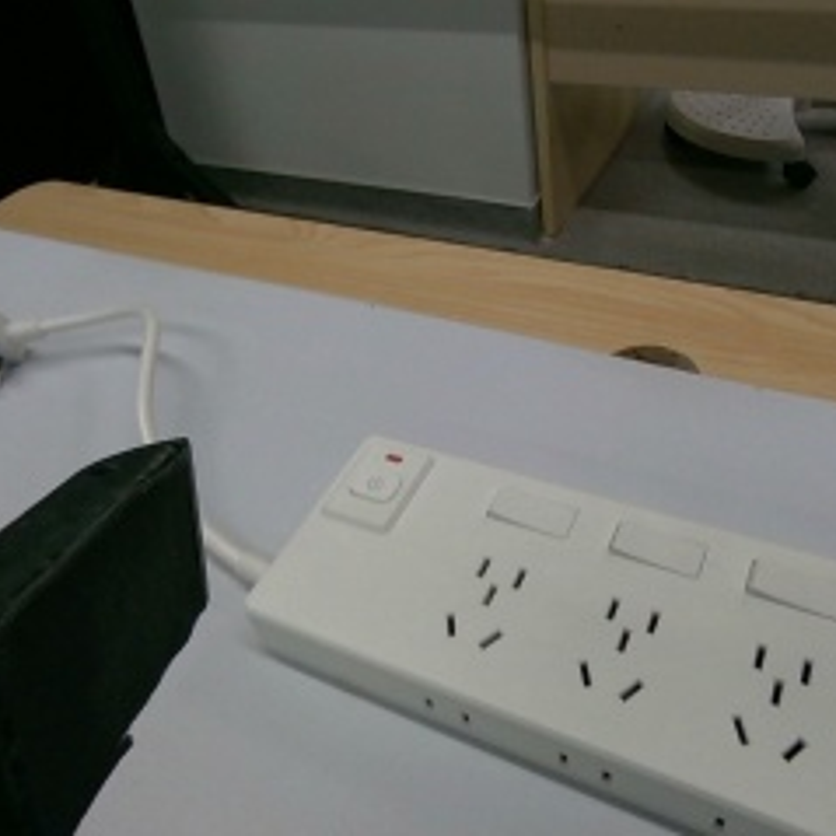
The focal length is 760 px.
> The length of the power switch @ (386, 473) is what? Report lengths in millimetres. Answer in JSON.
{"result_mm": 34}
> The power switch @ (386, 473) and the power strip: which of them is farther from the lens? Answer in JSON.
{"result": "power switch"}
